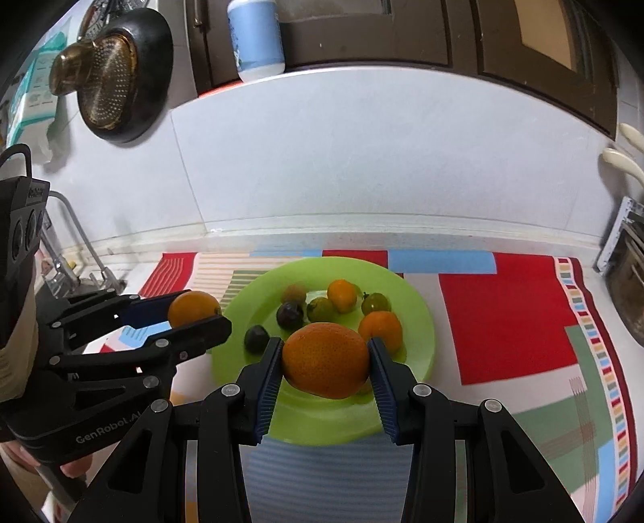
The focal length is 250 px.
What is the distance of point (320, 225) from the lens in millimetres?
326

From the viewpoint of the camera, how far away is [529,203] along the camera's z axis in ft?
0.819

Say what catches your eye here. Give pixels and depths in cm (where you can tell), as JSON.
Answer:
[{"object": "white wall", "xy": [362, 161], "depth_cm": 26.4}, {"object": "colourful patterned mat", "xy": [503, 314], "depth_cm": 23.5}, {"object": "sink tap", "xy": [86, 240]}, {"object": "larger orange", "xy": [326, 354], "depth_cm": 9.8}]

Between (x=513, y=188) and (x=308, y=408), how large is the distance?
35.2 cm

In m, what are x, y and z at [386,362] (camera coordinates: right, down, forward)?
(0.024, 0.034, 0.093)

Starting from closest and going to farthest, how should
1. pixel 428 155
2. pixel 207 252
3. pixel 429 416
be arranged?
pixel 429 416, pixel 428 155, pixel 207 252

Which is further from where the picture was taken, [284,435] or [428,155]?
[428,155]

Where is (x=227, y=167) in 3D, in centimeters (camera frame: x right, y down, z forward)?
(-12.9, -14.3, 28.5)

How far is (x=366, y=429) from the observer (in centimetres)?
15.8

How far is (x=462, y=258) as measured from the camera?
0.297m

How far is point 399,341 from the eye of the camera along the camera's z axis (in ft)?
0.665

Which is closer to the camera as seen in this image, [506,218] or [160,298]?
[160,298]

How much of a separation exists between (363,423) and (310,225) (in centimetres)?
24.9

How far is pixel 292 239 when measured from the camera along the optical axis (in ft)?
1.093

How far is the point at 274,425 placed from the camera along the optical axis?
0.546ft

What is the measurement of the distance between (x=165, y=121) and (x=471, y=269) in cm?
46.1

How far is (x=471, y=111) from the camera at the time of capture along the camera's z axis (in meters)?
0.195

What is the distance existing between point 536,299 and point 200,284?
46.8 centimetres
